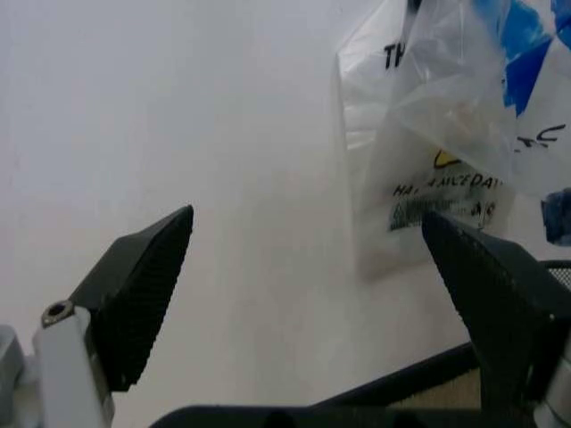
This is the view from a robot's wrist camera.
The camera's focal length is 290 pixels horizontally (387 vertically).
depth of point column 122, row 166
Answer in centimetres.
That's 41.4 cm.
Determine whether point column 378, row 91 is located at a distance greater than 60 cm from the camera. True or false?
False.
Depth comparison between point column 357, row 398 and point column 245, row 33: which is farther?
Point column 357, row 398 is the more distant one.
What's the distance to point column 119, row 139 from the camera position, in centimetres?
Somewhere near 40.7 cm.
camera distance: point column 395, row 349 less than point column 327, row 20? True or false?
False.
